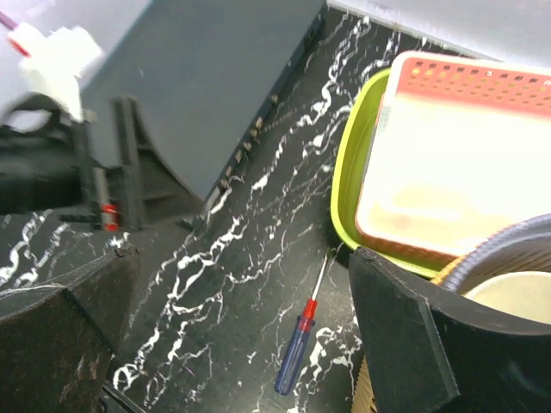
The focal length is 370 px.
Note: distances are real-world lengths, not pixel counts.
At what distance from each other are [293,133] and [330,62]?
148mm

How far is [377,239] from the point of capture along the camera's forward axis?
424mm

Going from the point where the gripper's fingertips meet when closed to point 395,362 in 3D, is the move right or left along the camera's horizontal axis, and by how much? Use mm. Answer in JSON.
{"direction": "right", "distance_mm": 46}

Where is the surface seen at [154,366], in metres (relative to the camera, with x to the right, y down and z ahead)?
(-0.160, 0.213, 0.484)

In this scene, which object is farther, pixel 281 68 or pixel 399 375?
pixel 281 68

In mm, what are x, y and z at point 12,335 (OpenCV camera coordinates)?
(-52, 25, 70)

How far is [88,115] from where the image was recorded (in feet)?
0.899

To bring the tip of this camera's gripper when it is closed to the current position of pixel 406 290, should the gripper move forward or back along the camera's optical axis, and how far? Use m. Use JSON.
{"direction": "back", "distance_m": 0.052}

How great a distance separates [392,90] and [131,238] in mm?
409

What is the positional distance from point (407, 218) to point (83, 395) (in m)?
0.434

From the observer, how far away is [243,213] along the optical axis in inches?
21.58

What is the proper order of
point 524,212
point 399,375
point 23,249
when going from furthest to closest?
1. point 23,249
2. point 524,212
3. point 399,375

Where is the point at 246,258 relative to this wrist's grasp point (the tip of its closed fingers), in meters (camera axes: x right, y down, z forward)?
(-0.027, 0.054, 0.376)

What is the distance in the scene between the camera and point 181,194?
1.053 feet

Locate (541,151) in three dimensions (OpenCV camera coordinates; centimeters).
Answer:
(32.3, -6.7, 46.4)

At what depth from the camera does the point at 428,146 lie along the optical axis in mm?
490

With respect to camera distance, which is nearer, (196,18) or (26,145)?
(26,145)

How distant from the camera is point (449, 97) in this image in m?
0.473

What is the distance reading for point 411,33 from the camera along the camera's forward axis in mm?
634

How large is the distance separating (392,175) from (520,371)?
450 millimetres

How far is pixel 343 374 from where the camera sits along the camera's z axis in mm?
463

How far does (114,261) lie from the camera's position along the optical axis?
0.399ft

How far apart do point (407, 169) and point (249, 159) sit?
0.231 meters

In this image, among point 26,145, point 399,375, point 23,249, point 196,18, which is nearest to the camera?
point 399,375

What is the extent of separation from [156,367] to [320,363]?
215 millimetres

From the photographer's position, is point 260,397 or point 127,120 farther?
point 260,397

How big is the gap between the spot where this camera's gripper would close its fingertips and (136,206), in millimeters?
152
